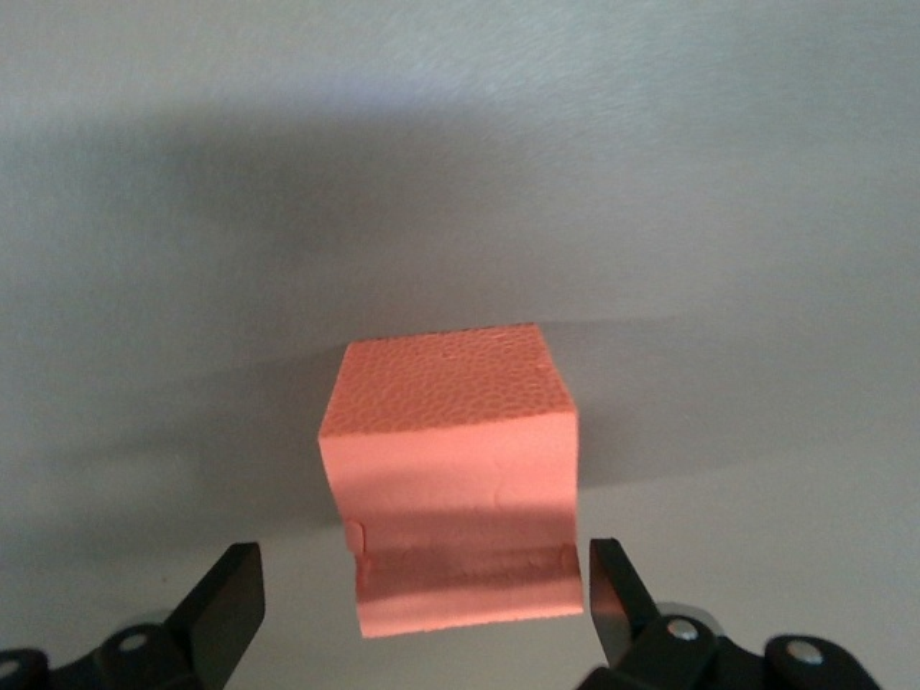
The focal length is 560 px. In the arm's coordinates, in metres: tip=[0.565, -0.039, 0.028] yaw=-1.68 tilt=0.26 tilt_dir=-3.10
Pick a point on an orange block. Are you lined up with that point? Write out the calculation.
Orange block: at (453, 475)
Going straight down, the gripper lands at: (426, 549)
Offset right in the image: about 0.008 m
Offset up in the image: about 0.038 m
Image right, in the arm's axes = (cos(yaw), sin(yaw)) = (cos(-1.68), sin(-1.68)) = (-0.109, -0.994)
Image up, in the arm's axes = (-sin(yaw), cos(yaw)) = (0.994, -0.109)
Move = offset right * image right + offset up * image up = 0.008 * (-0.109, -0.994) + 0.038 * (0.994, -0.109) = (0.037, -0.012) m
New position = tip + move = (0.565, -0.039) + (0.037, -0.012) = (0.602, -0.051) m
Length of the move = sqrt(0.037^2 + (-0.012)^2) = 0.039 m
Lined up (within 0.02 m)? 0.039 >= 0.02, so no
